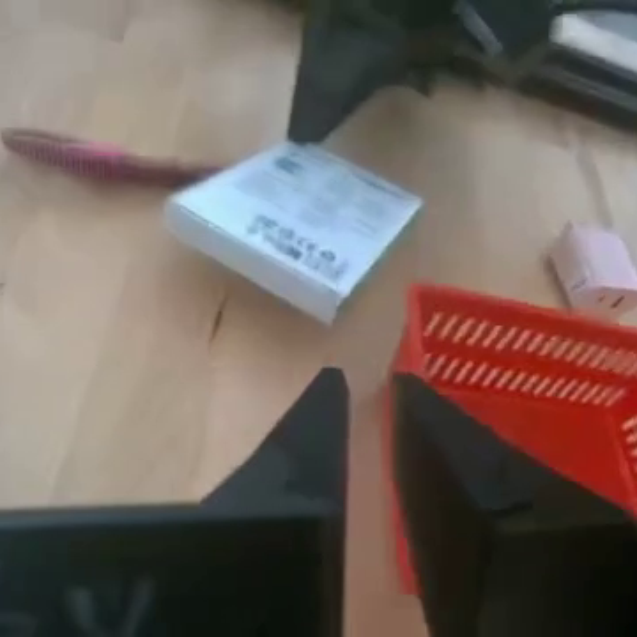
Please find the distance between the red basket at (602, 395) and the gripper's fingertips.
21.2 cm
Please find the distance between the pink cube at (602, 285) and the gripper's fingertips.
25.5 cm
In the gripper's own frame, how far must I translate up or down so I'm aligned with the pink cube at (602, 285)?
3.9 cm down
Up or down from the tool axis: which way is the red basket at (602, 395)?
down
